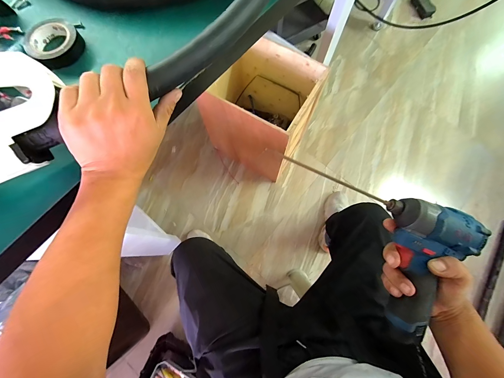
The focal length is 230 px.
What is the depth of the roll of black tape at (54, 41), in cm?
31.9
